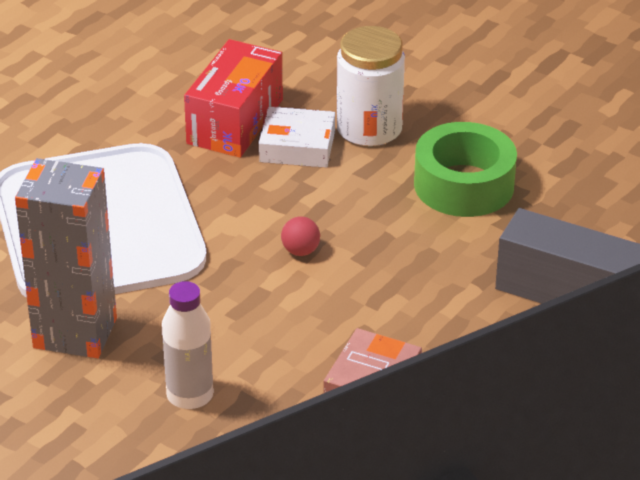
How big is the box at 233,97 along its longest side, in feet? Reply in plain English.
Probably 0.5 feet.
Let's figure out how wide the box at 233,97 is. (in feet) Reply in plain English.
My estimate is 0.3 feet.
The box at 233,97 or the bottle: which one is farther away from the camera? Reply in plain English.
The box is farther.
